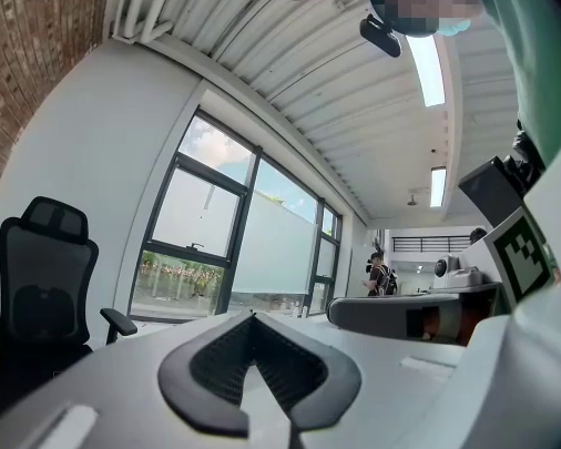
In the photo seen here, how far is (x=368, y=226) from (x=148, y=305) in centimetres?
497.8

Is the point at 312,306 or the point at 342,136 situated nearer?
the point at 342,136

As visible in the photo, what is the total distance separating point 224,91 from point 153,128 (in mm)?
879

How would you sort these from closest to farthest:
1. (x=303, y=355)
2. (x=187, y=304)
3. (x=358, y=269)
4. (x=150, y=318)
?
(x=303, y=355)
(x=150, y=318)
(x=187, y=304)
(x=358, y=269)

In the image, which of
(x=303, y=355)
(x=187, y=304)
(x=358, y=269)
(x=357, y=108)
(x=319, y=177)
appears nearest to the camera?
(x=303, y=355)

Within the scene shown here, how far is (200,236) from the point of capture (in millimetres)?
1462

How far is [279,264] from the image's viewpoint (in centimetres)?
226.4

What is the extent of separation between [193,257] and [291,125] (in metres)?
1.918

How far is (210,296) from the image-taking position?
1.495 m

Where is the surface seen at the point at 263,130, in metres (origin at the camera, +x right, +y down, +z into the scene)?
(-0.169, -1.087, 1.796)

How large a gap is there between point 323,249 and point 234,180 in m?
2.172

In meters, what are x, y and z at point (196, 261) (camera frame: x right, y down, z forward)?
(-0.772, 0.342, 1.409)

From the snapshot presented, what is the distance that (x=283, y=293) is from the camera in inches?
90.04

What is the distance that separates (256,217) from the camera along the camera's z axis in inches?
79.09

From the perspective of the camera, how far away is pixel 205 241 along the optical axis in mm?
1501

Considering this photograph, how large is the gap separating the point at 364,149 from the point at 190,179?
229.4 cm

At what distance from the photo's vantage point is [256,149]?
2.049 metres

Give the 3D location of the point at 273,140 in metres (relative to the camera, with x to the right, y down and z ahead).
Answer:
(-0.064, -1.025, 1.939)

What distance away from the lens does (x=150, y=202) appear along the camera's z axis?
91.6 centimetres

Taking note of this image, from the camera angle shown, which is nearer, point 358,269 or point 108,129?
point 108,129

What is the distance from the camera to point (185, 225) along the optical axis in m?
1.365

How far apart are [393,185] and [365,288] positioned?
1.970 metres

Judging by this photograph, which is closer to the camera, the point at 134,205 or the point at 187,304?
the point at 134,205
